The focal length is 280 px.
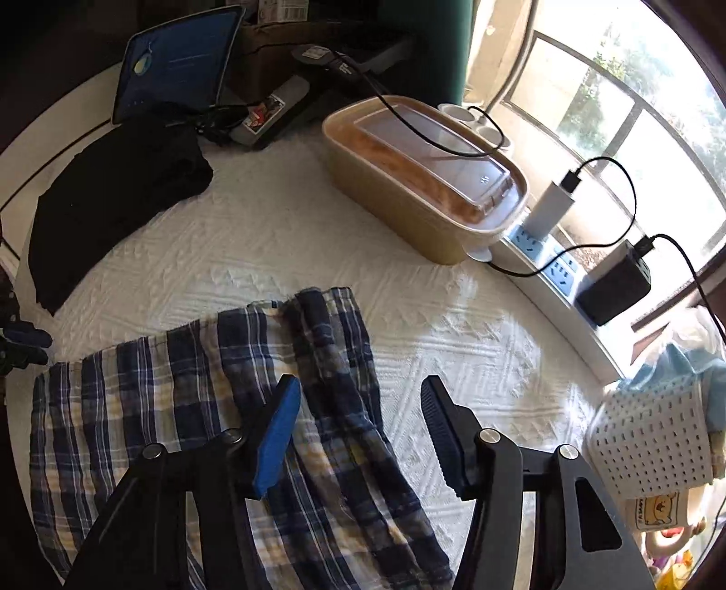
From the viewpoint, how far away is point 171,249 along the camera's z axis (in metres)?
0.184

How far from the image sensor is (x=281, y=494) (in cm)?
11.0

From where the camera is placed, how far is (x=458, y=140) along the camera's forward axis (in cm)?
19.0

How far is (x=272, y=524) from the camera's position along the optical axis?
0.103m

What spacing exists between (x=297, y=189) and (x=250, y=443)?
0.215 meters

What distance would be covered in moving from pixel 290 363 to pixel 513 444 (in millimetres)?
116

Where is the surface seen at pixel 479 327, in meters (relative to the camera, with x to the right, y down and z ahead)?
(0.086, 0.012, 0.193)

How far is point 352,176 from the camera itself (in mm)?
202

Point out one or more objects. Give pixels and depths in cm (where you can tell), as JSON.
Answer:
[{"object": "plaid pants", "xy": [204, 408], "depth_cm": 12.8}, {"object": "white charger", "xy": [551, 204], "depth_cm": 18.6}, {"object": "tan box", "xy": [422, 190], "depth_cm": 17.1}, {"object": "tablet", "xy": [177, 59]}, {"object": "black clothes", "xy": [113, 204]}, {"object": "black charger", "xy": [612, 286]}]

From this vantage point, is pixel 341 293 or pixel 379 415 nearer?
pixel 379 415

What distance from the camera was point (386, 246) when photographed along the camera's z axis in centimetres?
21.3

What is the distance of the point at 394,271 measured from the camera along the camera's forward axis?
0.668ft

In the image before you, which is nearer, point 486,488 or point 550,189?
point 486,488

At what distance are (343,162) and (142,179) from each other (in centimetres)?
18.5

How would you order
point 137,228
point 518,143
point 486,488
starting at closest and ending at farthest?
point 486,488, point 137,228, point 518,143

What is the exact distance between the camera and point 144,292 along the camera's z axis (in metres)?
0.165

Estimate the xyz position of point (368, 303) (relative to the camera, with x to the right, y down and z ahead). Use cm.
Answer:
(0.5, -0.5, 18.8)

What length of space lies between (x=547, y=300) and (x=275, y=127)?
307 millimetres
